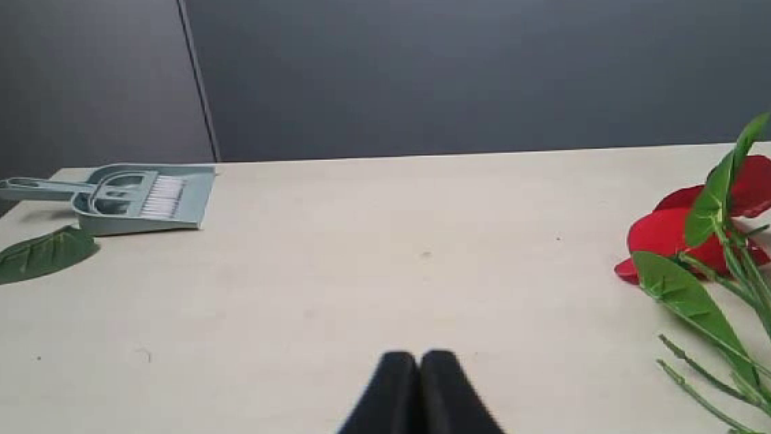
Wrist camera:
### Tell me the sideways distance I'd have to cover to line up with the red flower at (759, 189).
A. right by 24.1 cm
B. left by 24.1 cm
A

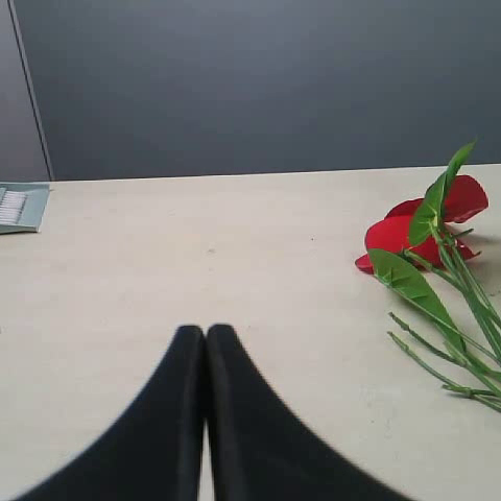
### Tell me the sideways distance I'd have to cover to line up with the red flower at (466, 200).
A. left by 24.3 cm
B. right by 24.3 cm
B

